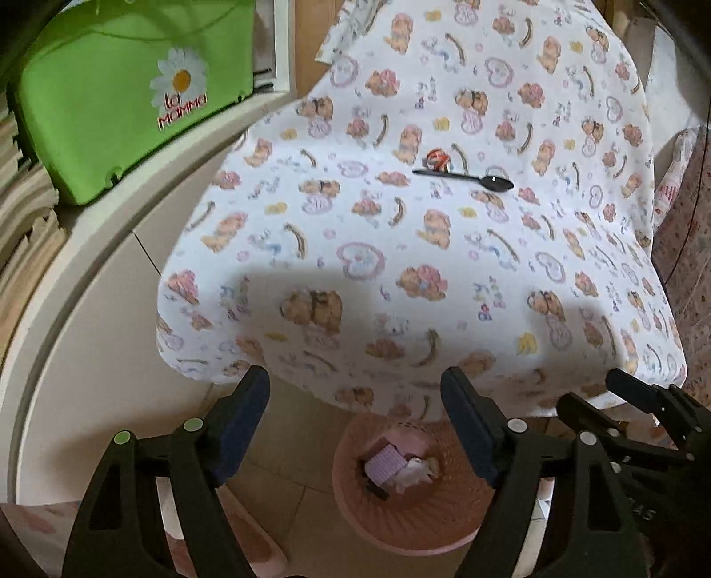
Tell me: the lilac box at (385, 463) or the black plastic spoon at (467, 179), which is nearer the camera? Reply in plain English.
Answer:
I'd say the black plastic spoon.
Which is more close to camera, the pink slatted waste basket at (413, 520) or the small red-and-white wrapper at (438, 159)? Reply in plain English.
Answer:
The small red-and-white wrapper, by the look of it.
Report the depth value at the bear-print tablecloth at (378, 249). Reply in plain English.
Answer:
It's about 7.4 inches away.
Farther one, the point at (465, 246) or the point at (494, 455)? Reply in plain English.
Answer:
The point at (465, 246) is more distant.
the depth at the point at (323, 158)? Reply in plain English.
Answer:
The camera is 10.5 inches from the point at (323, 158).
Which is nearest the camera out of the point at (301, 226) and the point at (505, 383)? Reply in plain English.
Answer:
The point at (505, 383), it seems.
